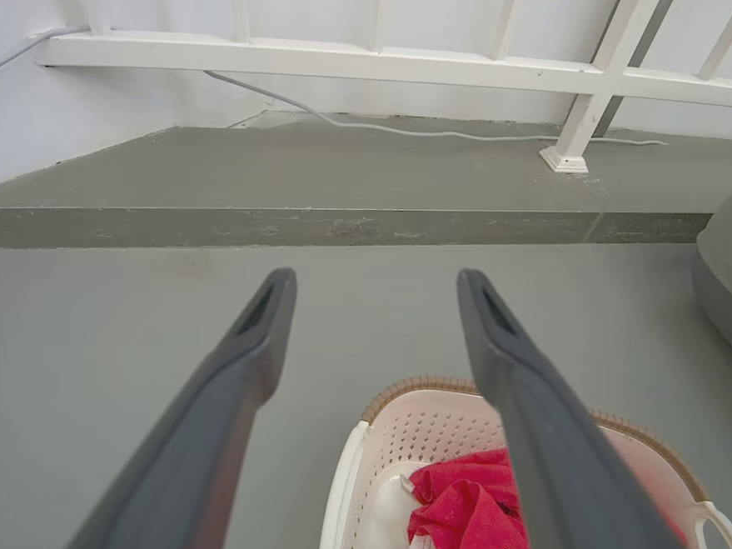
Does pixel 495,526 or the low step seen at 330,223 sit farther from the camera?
the low step seen at 330,223
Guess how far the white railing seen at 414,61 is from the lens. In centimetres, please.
about 58.6 cm
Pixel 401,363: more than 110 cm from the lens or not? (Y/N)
N
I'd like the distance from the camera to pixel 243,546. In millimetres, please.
about 375 mm
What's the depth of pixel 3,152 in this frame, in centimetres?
about 54.7 cm
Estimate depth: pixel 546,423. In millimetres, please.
about 68 mm
